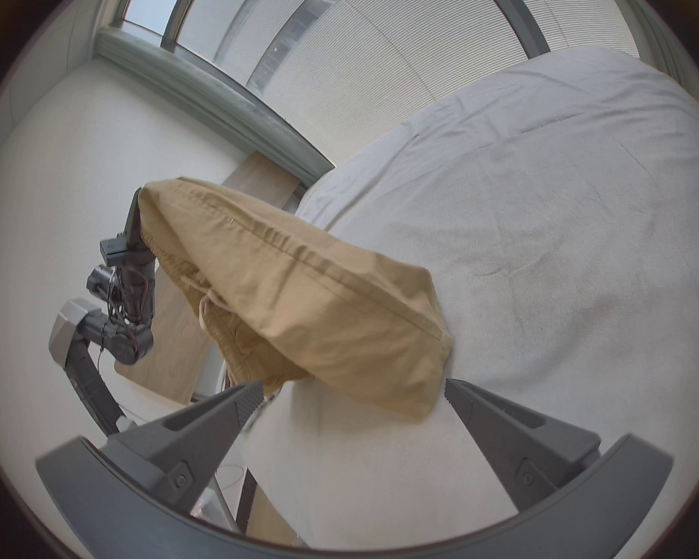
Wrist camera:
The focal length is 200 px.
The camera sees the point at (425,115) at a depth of 65.2 cm.
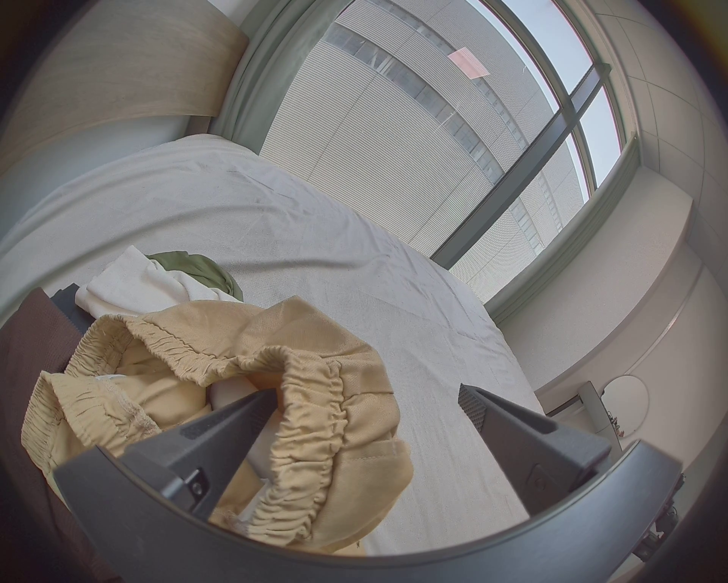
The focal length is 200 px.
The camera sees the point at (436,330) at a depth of 55.5 cm.
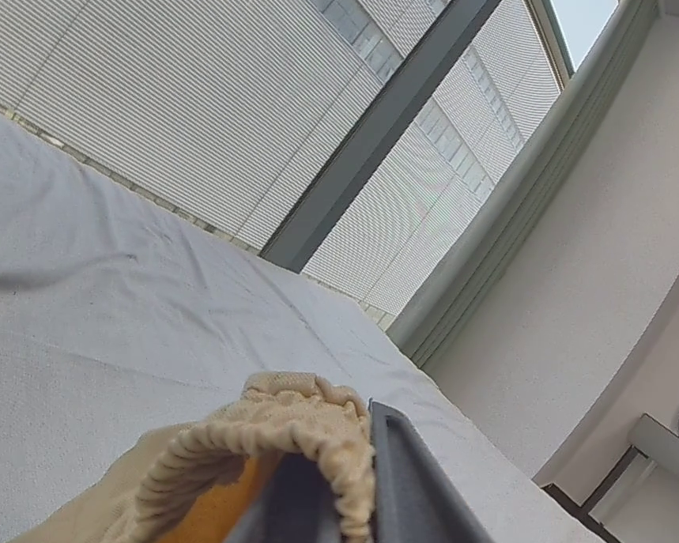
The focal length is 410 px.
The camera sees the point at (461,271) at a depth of 187.6 cm.
